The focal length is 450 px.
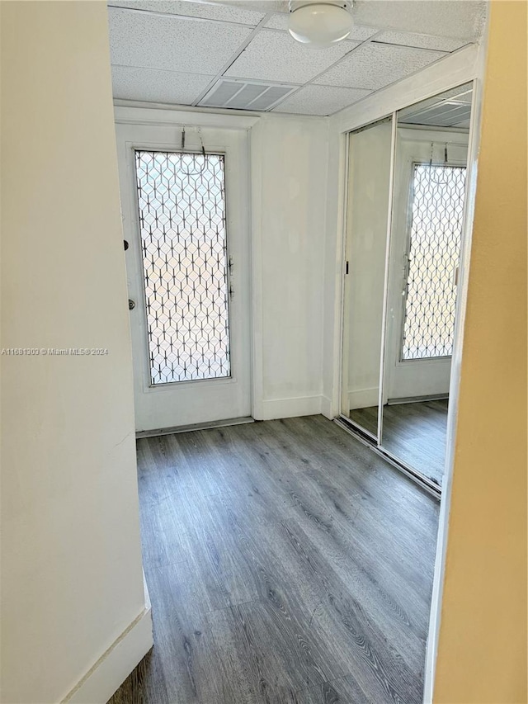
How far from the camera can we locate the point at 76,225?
1.25 m

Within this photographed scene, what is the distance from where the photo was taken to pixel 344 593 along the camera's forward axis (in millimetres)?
1985

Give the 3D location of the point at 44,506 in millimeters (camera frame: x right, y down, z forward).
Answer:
(-592, 417, 1229)

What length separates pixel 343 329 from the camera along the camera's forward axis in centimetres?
378

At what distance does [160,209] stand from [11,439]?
2.60m

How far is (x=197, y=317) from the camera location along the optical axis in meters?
3.65

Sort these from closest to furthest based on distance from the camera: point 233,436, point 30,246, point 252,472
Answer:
point 30,246 < point 252,472 < point 233,436

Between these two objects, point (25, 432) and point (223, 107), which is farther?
point (223, 107)

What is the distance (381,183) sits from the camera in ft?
10.6

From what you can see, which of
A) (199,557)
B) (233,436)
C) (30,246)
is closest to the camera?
(30,246)

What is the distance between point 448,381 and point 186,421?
6.84 feet

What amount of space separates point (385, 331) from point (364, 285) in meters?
0.47

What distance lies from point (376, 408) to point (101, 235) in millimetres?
2656

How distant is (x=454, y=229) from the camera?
10.4 feet

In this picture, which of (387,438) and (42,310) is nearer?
(42,310)

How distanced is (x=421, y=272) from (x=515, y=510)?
3100 millimetres

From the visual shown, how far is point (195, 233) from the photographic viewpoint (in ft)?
11.5

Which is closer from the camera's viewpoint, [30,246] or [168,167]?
[30,246]

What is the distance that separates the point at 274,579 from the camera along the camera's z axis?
2074 mm

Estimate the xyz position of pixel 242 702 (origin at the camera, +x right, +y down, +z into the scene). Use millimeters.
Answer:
(-73, 1171, 1518)

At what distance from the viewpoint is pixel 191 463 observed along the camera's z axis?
320cm

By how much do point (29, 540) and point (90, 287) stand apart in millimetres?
699

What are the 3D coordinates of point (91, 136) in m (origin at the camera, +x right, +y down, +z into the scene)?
(-0.47, -0.59, 1.25)
